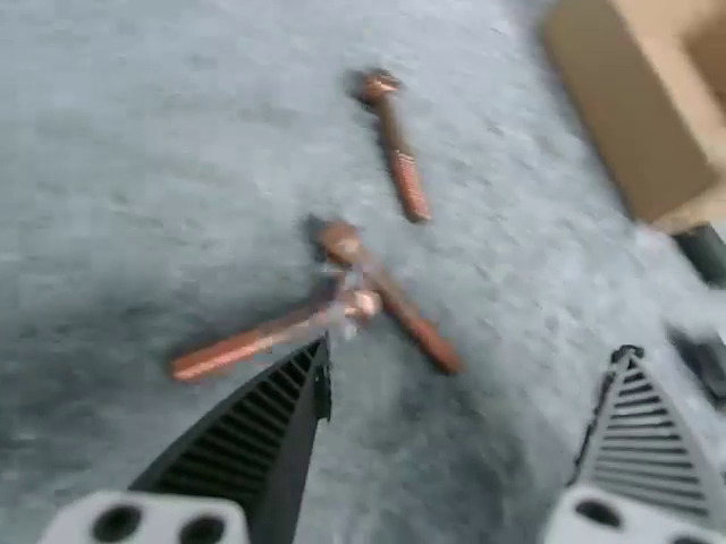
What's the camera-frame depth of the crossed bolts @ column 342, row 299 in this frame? 19.2 cm
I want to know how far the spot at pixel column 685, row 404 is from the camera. 24.4 cm
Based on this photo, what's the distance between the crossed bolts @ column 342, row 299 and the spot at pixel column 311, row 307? 1.2 cm
